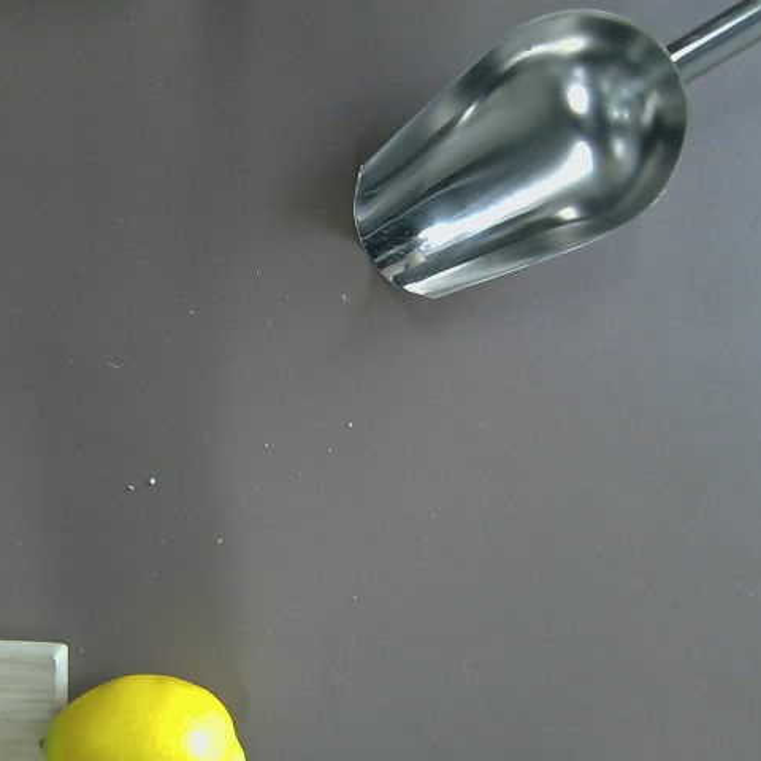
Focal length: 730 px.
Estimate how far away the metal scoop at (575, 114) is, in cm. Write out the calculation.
Real size: about 9.5 cm
Endpoints: (511, 37), (649, 203)
Apparent size = sqrt((649 - 511)^2 + (203 - 37)^2) = 216 px
Depth = focal length * real size / apparent size = 730 * 9.5 / 216 = 32.1 cm
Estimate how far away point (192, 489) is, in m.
0.365
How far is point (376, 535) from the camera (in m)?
0.366
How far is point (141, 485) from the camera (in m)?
0.366
